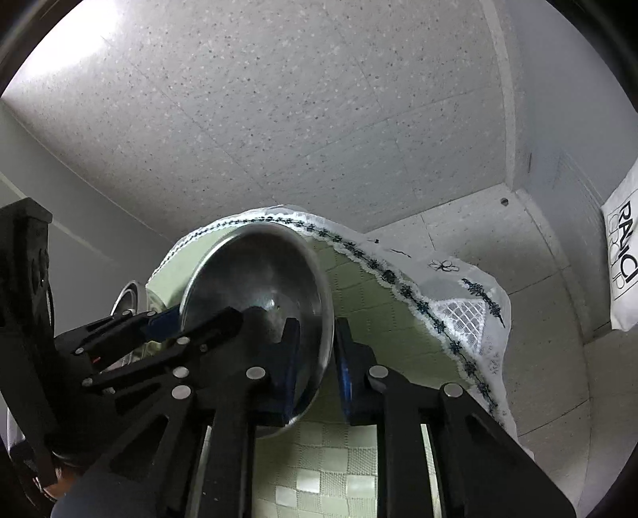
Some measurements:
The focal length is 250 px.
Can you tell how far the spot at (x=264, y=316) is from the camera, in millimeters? 149
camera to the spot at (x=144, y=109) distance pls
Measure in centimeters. 62.2
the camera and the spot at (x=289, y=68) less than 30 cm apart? no
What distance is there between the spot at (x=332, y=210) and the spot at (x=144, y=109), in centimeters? 95.4
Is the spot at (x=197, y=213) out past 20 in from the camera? yes
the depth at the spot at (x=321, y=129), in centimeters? 79.8
